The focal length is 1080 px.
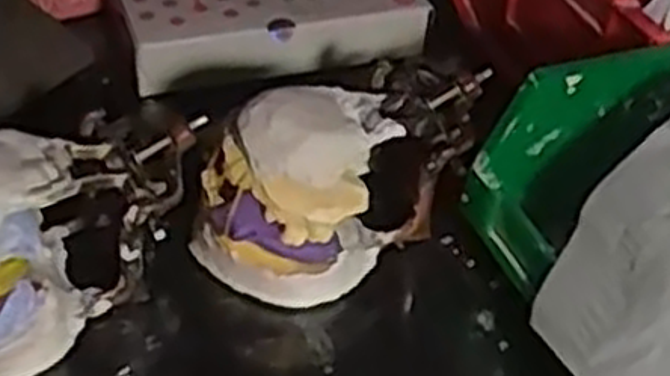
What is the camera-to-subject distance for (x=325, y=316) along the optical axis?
1.442 feet

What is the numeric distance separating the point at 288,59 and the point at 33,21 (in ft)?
0.431

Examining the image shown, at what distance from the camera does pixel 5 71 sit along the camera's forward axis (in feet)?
1.763

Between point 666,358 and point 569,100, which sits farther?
point 569,100

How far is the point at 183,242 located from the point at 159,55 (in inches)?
4.37

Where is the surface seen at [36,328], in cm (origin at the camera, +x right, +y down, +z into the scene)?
(-10.5, 4.9, 38.8)

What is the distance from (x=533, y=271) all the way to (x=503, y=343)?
36 mm

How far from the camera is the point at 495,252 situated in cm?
44.0

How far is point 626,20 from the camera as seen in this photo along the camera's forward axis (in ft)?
1.498

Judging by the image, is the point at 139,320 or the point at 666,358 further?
the point at 139,320

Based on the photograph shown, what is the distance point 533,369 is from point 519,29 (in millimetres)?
195

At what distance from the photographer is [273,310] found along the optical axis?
1.420 feet

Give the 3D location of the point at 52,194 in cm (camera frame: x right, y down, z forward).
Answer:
(-9.8, 0.2, 37.8)

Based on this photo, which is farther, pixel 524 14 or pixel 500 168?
pixel 524 14

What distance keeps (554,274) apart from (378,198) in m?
0.116

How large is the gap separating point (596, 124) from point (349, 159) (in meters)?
0.104

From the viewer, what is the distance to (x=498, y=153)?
0.428 meters

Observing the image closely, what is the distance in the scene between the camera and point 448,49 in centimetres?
55.9

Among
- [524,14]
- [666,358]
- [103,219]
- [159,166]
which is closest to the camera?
[666,358]

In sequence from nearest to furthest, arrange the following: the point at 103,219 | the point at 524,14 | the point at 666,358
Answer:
the point at 666,358 < the point at 103,219 < the point at 524,14

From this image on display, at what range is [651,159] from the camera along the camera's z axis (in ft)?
1.240

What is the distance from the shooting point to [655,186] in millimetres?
367

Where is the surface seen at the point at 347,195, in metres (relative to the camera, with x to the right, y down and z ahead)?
(0.005, 0.003, 0.411)
